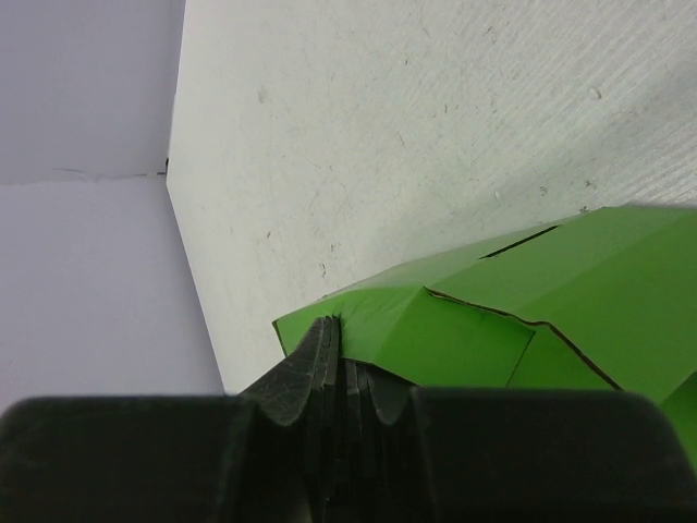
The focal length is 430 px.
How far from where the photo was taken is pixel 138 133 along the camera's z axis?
77.7 cm

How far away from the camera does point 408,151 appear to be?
0.229m

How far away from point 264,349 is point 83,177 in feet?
1.909

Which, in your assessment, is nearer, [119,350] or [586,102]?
[586,102]

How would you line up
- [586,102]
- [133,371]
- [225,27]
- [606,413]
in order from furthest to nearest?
[133,371] → [225,27] → [586,102] → [606,413]

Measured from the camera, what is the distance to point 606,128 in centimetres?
14.2

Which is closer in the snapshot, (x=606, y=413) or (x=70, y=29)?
(x=606, y=413)

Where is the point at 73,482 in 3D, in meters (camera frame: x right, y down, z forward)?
(-0.021, 0.017, 0.033)

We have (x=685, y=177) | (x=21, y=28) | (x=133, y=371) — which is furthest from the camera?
(x=133, y=371)

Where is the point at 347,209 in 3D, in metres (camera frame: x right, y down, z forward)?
(0.001, -0.034, 0.290)

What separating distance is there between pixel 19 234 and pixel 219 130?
0.484m

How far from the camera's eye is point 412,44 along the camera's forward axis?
21.3cm

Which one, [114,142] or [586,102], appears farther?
[114,142]

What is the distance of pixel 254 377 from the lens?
21.64 inches

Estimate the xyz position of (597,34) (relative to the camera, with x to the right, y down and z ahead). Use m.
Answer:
(0.083, -0.074, 0.139)

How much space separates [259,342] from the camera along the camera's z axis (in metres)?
0.508

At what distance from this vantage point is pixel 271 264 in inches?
16.97

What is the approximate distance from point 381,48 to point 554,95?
112mm

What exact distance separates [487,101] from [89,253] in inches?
31.10

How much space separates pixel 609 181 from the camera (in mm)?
144

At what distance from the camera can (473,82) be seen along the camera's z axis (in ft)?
0.609

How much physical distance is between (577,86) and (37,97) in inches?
29.57

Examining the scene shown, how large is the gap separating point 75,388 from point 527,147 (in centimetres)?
75.2
